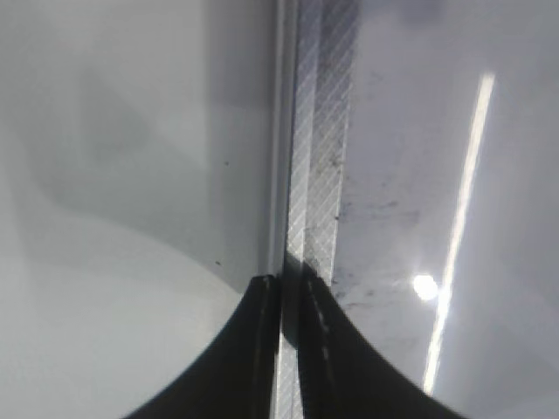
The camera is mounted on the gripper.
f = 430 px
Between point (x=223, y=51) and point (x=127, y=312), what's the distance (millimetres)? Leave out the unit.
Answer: 77
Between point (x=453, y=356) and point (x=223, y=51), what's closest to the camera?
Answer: point (x=223, y=51)
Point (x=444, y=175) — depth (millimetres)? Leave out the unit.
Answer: 128
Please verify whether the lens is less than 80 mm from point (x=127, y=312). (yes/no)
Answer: No.
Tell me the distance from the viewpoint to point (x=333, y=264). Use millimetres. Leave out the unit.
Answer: 126
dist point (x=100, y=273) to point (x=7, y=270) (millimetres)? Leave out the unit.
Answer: 21
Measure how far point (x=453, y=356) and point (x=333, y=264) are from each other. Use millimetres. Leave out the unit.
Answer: 67
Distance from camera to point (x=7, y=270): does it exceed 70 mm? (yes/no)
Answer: Yes.
